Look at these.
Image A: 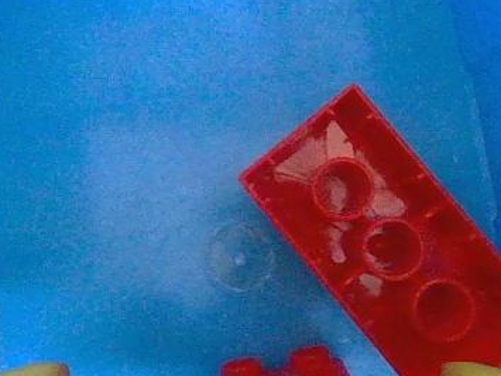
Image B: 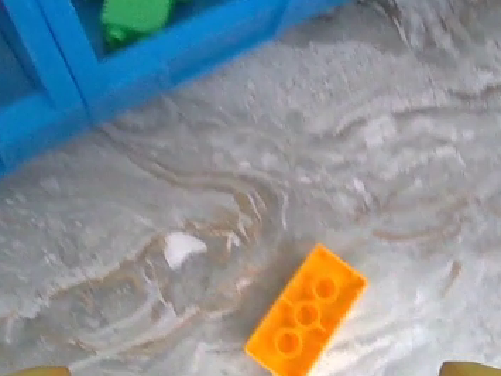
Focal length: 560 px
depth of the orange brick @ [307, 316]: 270 mm
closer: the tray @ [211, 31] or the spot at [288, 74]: The tray @ [211, 31]
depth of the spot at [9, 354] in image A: 141 mm
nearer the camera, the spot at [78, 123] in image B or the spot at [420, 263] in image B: The spot at [78, 123] in image B
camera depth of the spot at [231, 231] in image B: 295 mm
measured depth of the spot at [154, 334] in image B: 274 mm
